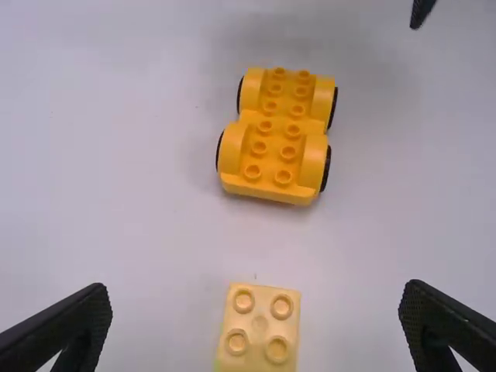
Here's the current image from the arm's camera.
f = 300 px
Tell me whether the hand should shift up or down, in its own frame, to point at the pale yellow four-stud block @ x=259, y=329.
down

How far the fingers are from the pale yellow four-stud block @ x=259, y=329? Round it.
4 centimeters

